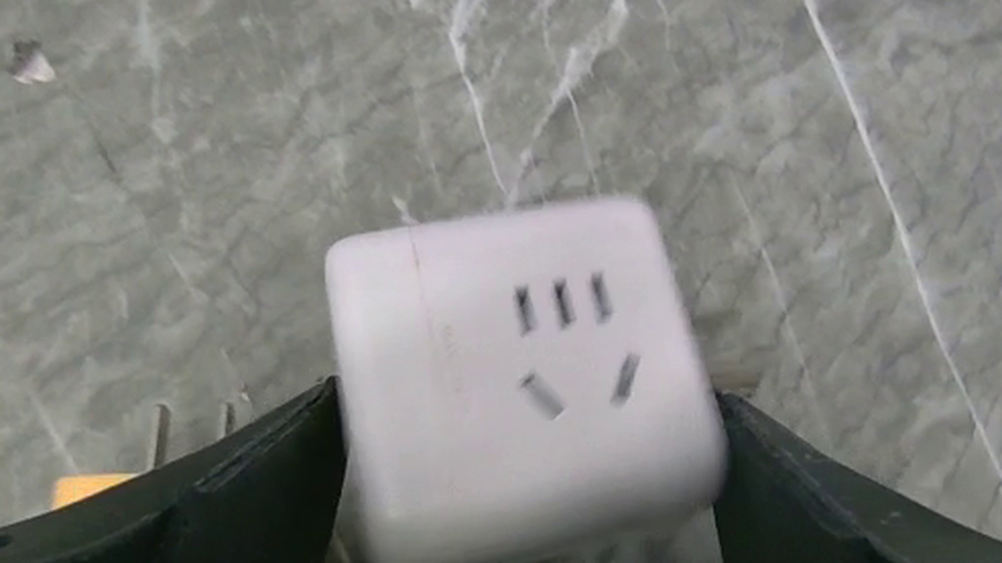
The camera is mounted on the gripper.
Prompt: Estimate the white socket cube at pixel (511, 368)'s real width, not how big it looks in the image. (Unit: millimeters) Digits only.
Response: 56

